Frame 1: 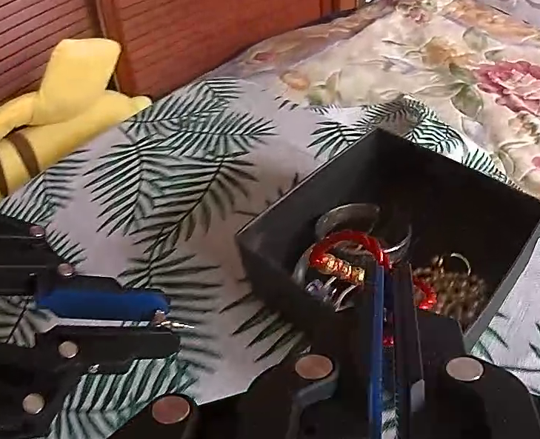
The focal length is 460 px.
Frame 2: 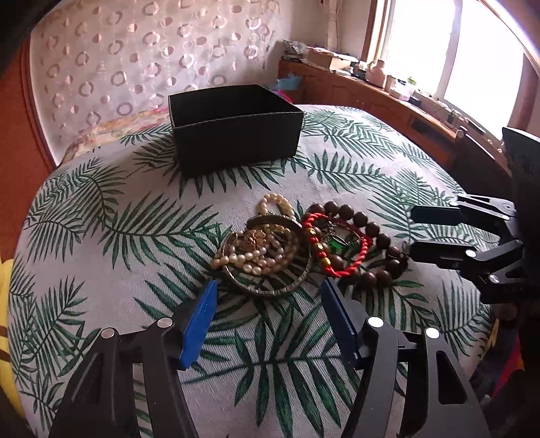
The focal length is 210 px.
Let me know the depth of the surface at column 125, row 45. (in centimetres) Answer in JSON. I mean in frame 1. {"estimate_cm": 91.0}
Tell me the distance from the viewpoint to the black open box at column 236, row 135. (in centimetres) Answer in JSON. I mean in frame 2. {"estimate_cm": 17.3}
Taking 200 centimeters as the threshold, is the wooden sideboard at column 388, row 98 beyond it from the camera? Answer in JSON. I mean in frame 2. {"estimate": false}
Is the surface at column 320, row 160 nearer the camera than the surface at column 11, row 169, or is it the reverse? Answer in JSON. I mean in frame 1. {"estimate": "surface at column 320, row 160"}
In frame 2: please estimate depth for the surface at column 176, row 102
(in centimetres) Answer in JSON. {"estimate_cm": 21.2}
